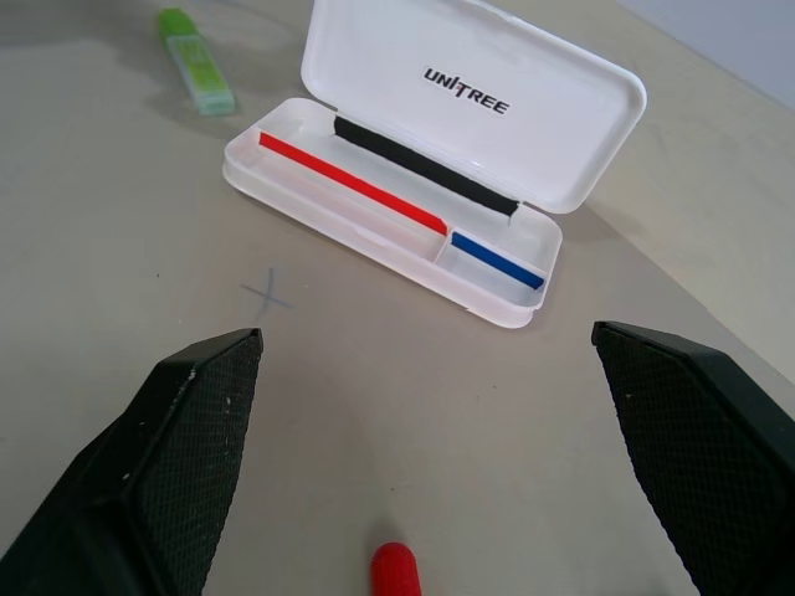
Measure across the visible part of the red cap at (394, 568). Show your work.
Real size ≈ 1.8 cm
Edges: (370, 568), (417, 568)
Size in pixels = 417 − 370 = 47 px
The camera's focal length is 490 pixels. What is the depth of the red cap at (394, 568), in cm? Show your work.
Distance = focal length × real size ÷ size in pixels = 490 × 1.8 ÷ 47 = 18.8 cm
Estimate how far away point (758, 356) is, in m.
0.32
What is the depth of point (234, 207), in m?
0.28
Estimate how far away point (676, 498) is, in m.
0.07
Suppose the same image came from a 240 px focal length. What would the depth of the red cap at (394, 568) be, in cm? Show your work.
Distance = focal length × real size ÷ size in pixels = 240 × 1.8 ÷ 47 = 9.2 cm
